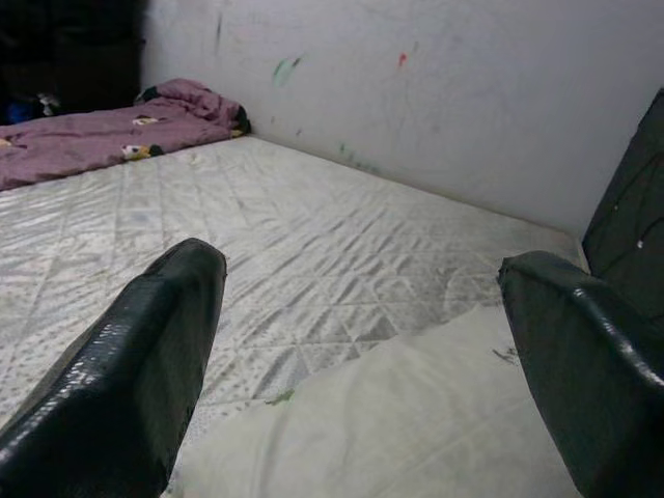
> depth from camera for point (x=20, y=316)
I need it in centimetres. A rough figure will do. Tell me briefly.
Depth: 63 cm.
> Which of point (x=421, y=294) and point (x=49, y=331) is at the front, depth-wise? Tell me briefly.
Point (x=49, y=331), by the look of it.
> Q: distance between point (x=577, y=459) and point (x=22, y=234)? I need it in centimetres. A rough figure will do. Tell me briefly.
99 cm or so.
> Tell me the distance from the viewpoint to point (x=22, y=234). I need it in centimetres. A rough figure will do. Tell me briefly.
Somewhere near 82 cm.
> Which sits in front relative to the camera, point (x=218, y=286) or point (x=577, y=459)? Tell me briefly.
Point (x=577, y=459), it seems.
